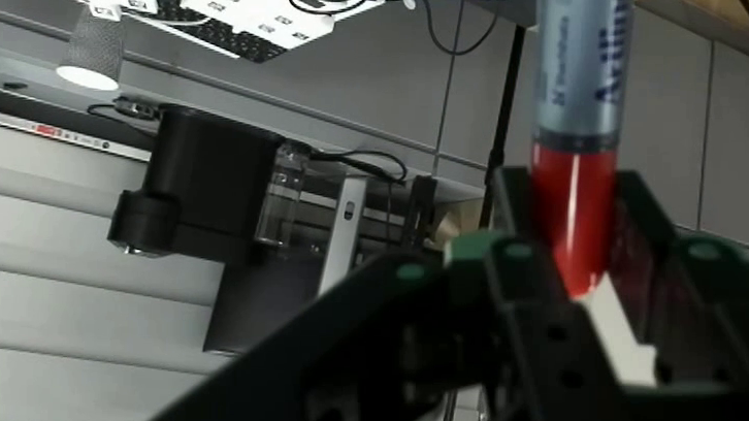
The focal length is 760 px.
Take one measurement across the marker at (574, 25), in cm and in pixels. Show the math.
True size ≈ 1.7 cm
Endpoints: (540, 24), (631, 28)
Size in the image = √((631 - 540)² + (28 - 24)²) = 91 px
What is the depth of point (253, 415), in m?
0.089
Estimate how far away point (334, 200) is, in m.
2.149
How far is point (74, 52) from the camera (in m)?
1.138
